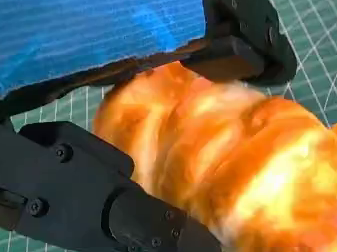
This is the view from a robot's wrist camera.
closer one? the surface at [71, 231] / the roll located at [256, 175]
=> The surface at [71, 231].
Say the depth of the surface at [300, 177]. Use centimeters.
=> 11.7 centimeters.
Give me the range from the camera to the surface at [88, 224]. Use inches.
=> 3.4 inches.
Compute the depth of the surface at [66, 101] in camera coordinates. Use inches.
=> 9.1 inches.
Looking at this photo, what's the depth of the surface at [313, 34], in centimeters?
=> 19.8 centimeters.
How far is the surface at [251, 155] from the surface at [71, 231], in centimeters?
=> 5.9 centimeters.
